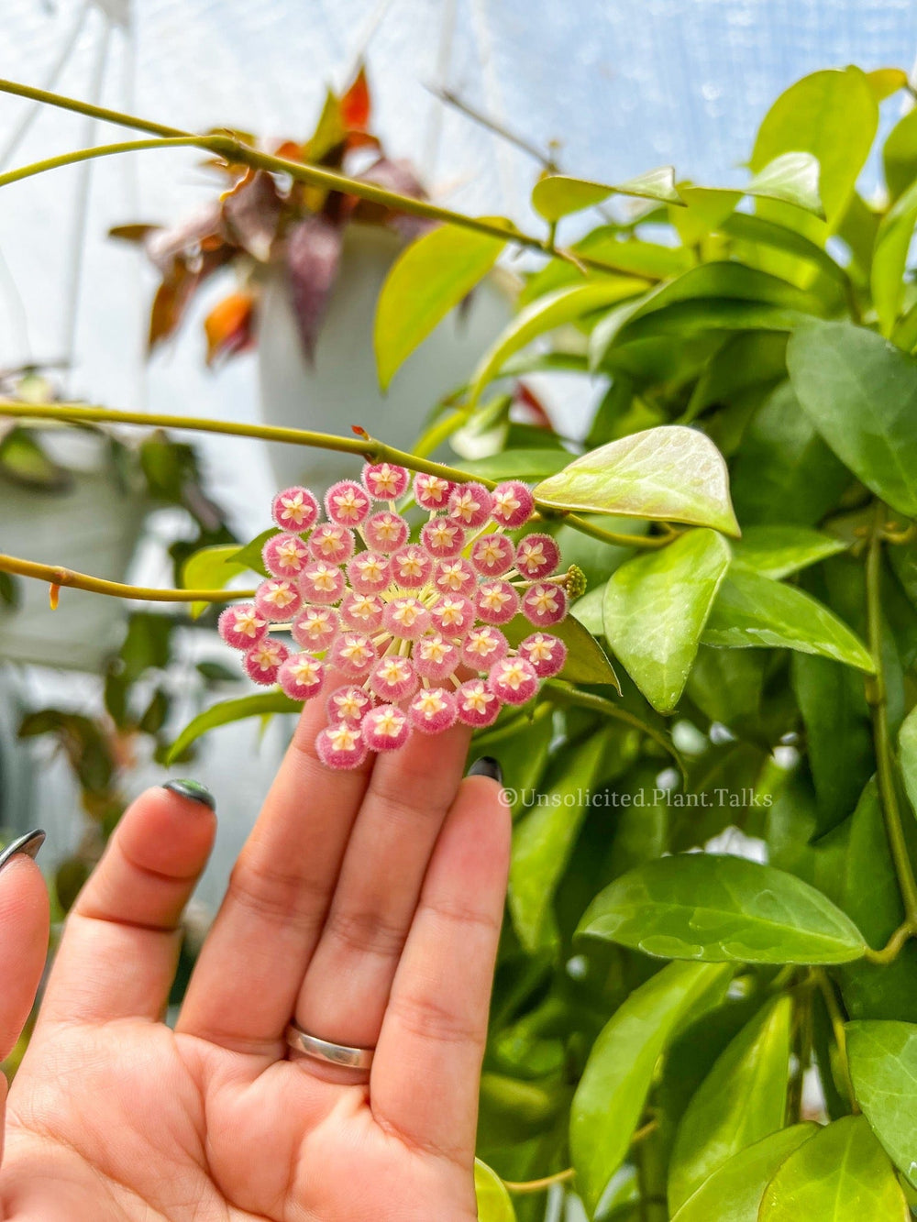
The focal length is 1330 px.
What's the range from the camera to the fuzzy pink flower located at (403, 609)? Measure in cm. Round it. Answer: 24cm
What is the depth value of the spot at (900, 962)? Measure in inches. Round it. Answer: 10in
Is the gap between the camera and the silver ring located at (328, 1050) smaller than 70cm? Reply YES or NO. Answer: YES
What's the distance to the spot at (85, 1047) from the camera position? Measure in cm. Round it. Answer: 29cm
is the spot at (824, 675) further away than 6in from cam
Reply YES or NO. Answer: YES
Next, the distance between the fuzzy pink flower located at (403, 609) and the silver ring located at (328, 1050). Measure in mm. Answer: 116mm
